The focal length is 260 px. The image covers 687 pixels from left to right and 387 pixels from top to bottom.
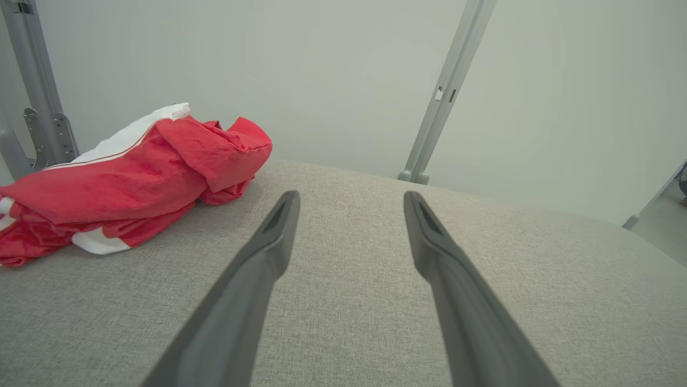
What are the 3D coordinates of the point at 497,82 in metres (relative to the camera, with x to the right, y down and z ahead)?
(0.360, -0.240, 0.602)

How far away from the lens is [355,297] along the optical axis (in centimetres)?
23.5

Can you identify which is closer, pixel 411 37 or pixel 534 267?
pixel 534 267

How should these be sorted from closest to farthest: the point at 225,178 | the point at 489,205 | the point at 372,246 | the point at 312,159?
1. the point at 225,178
2. the point at 372,246
3. the point at 489,205
4. the point at 312,159

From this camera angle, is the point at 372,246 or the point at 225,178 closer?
the point at 225,178

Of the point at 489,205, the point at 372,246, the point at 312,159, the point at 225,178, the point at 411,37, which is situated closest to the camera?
the point at 225,178

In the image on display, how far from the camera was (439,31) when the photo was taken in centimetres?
54.6

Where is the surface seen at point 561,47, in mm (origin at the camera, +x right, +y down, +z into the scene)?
(493, -311, 568)

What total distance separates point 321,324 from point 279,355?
1.53 inches

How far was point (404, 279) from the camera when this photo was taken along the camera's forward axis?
264 mm

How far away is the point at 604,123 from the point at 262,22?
0.890 meters

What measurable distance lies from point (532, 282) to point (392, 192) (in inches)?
8.27

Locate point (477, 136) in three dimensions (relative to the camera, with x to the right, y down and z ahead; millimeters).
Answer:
(347, -125, 671)

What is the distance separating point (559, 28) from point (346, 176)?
1.910 feet

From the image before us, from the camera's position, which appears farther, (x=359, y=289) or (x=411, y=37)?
(x=411, y=37)

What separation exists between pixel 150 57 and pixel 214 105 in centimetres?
16.2

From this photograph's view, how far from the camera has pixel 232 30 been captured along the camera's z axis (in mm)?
537

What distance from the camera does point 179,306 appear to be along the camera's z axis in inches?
7.72

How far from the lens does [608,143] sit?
0.705 metres

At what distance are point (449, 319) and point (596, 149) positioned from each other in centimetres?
95.0

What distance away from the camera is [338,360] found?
0.190m

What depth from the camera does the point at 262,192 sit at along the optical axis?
0.338 meters

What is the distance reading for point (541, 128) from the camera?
667mm
